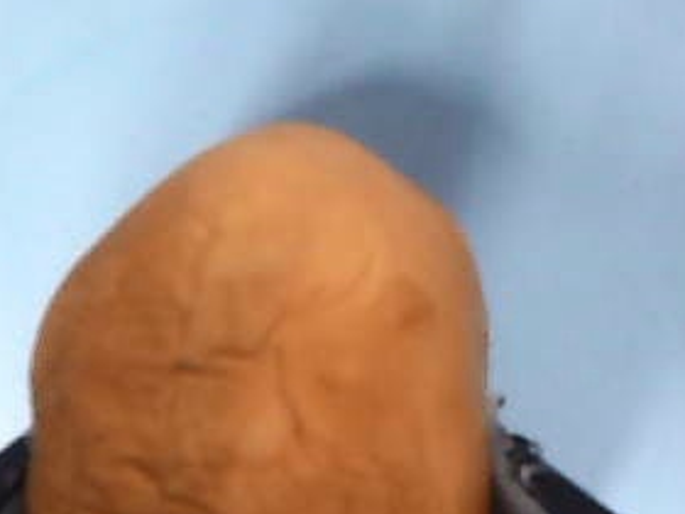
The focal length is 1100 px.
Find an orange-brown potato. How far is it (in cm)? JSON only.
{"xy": [260, 490], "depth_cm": 9.1}
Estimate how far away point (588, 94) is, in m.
0.15
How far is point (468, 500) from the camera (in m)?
0.10
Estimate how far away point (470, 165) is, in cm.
15.5
